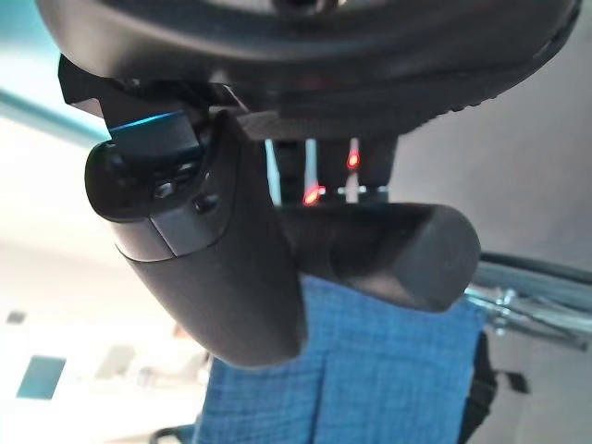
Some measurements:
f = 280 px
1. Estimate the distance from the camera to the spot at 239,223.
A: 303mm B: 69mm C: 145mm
B
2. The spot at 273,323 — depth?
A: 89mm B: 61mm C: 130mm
A
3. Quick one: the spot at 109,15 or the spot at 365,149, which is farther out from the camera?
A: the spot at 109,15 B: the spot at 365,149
B
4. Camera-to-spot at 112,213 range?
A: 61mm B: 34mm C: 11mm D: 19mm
A
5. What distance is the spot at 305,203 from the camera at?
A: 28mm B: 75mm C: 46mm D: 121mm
D
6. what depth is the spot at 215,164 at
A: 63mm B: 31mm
A
